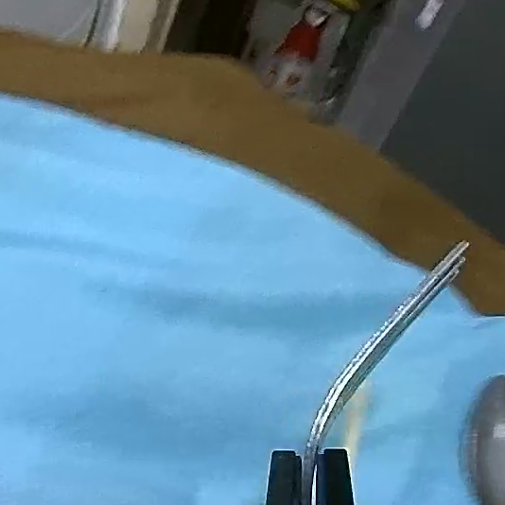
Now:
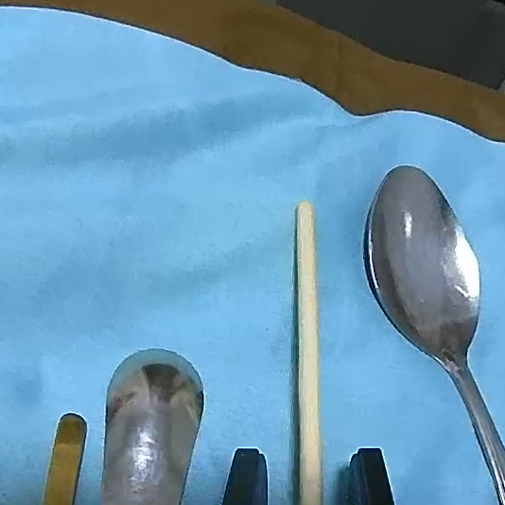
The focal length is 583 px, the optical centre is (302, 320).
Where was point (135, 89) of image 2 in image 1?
[306, 265]
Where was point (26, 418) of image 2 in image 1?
out of view
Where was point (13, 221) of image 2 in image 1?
[196, 368]
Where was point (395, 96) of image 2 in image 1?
out of view
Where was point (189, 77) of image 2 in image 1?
[350, 260]
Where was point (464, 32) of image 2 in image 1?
out of view
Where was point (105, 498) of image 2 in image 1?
out of view
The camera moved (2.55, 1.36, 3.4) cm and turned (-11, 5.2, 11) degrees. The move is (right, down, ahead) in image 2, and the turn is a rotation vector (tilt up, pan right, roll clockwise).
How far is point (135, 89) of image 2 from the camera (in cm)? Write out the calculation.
Same point in image 1: (306, 265)
Lens distortion: too large to triangulate
Estimated depth ≈ 15.7 cm
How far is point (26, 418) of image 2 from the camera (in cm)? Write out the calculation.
Same point in image 1: out of view, so can't triangulate
Estimated depth ≈ 11.3 cm
